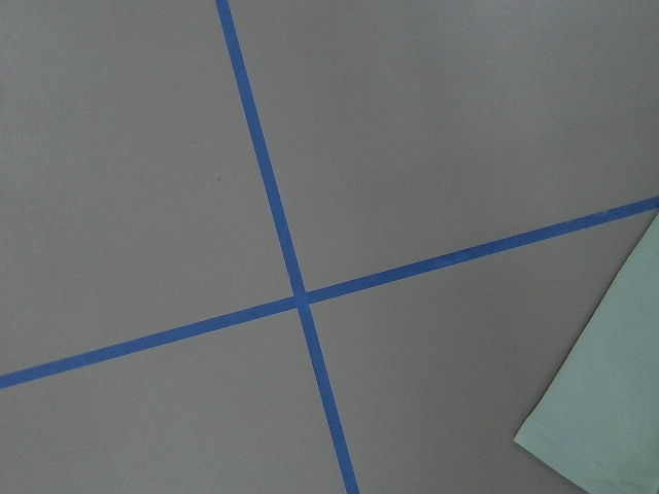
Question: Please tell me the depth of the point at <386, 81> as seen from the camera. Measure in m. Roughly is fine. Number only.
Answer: 0.40

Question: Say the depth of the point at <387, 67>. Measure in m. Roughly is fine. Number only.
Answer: 0.40

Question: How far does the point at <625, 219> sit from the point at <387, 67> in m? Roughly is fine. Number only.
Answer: 0.24

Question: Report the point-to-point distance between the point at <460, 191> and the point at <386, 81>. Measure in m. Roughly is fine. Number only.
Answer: 0.11

